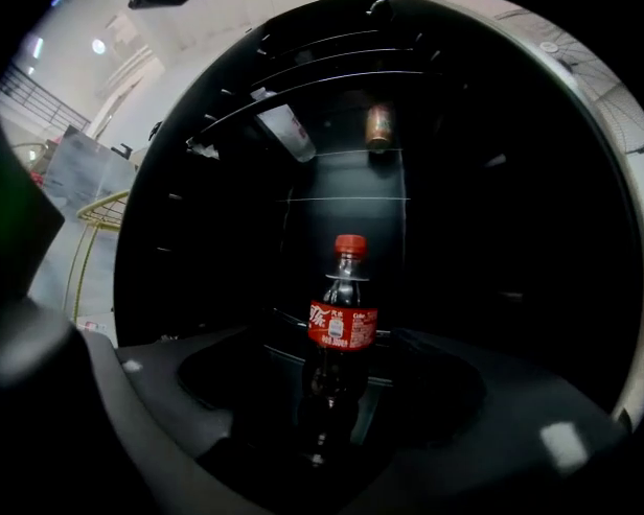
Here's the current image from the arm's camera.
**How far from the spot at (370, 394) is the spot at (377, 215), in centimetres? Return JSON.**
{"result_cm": 31.8}

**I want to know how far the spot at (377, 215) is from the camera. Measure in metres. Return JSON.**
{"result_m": 0.326}

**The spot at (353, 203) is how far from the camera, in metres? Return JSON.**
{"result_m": 0.347}

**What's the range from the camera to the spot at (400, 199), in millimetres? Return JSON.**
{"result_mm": 309}

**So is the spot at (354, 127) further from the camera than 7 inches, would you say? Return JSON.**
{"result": true}

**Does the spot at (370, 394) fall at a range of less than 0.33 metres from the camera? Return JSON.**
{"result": true}

